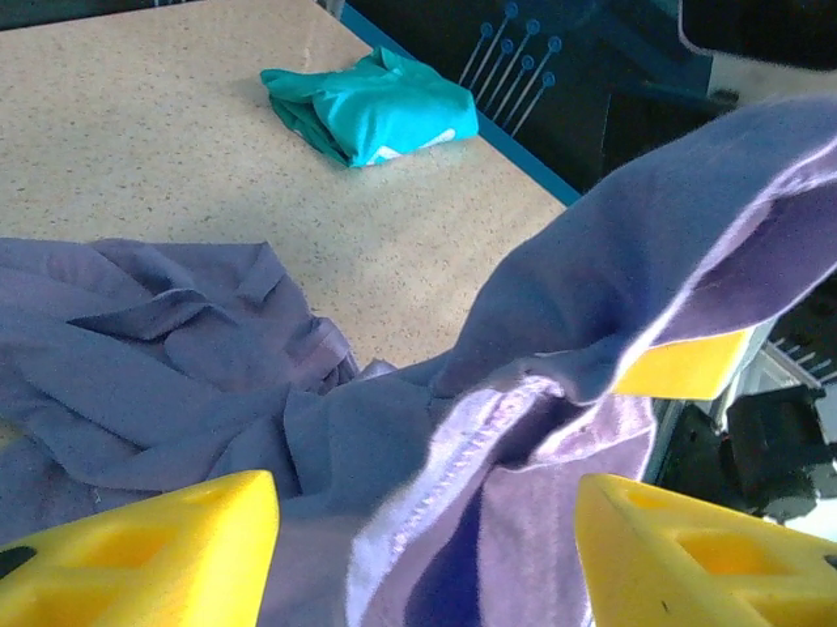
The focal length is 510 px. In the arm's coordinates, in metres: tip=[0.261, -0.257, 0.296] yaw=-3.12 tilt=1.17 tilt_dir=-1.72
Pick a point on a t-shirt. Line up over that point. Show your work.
T-shirt: pixel (523, 431)
Where the gripper would land: below the picture
Error right in the picture ≈ 0.031 m
Error up in the picture ≈ 0.023 m
Picture right, in the arm's axes = (cos(yaw), sin(yaw)) = (cos(-3.12), sin(-3.12)) = (-1.000, -0.022)
Picture up, in the arm's axes = (-sin(yaw), cos(yaw)) = (0.022, -1.000)
Move = error right · picture right + error up · picture up = 0.031 · (-1.000, -0.022) + 0.023 · (0.022, -1.000) = (-0.030, -0.024) m
Target = tip + move = (0.261, -0.257) + (-0.030, -0.024) = (0.231, -0.281) m
Length of the move = √((-0.030)² + (-0.024)²) = 0.038 m
Lined up to begin with (within 0.02 m)? 0.038 ≥ 0.02, so no
